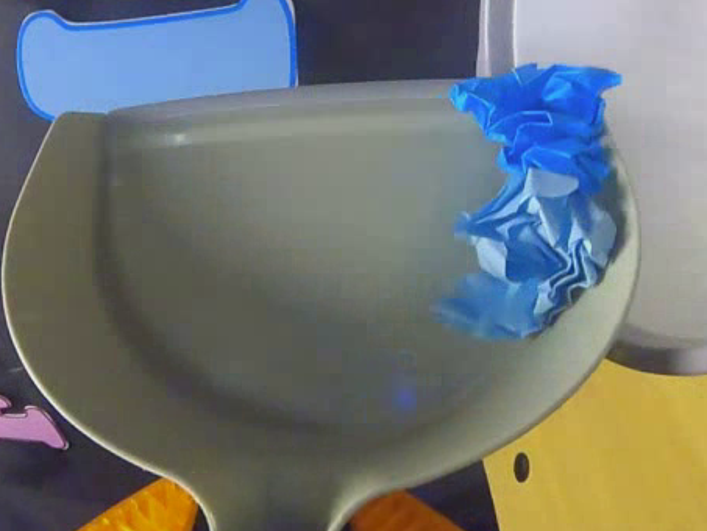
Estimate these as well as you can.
Comparing the pale dustpan seen at (267, 283) with the point at (170, 430), the nearer to the camera is the point at (170, 430).
The point at (181, 256) sits 17.1 cm from the camera.
Seen from the camera, the point at (437, 180) lies at a depth of 17.5 cm.
